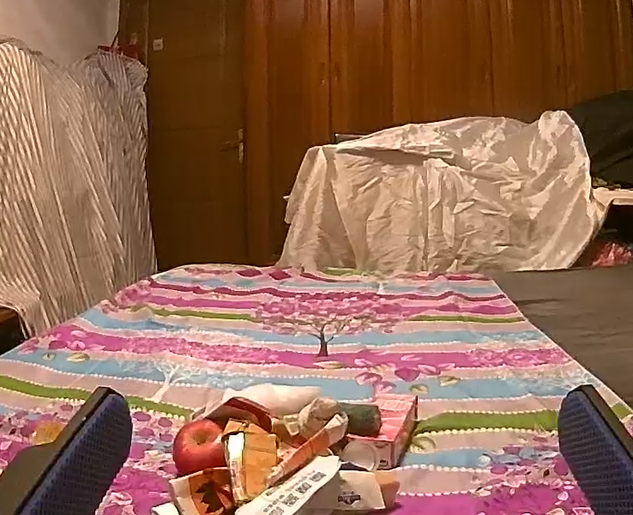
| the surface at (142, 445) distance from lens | 0.6 metres. |
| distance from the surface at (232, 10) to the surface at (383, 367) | 2.5 metres. |
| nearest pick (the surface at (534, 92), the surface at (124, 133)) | The surface at (534, 92). |
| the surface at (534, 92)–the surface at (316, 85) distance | 1.0 metres. |
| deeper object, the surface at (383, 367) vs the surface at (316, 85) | The surface at (316, 85). |
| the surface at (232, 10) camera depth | 2.7 metres. |
